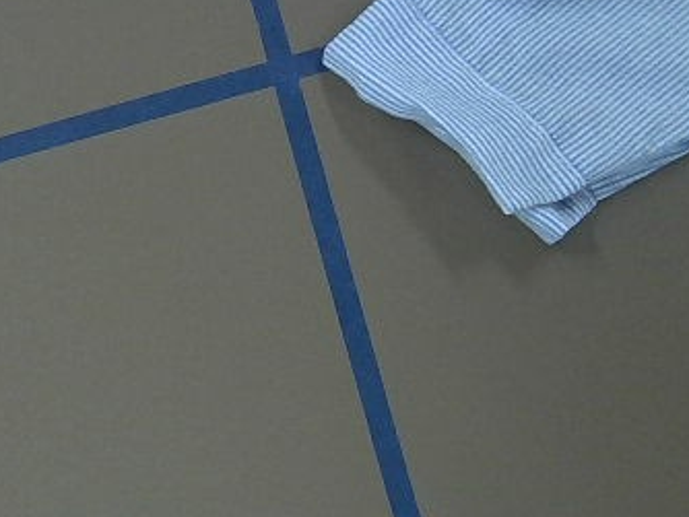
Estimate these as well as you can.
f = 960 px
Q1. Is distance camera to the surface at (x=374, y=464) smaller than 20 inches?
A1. yes

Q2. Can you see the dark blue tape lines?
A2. yes

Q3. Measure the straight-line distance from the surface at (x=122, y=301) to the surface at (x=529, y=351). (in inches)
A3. I'd say 6 inches.

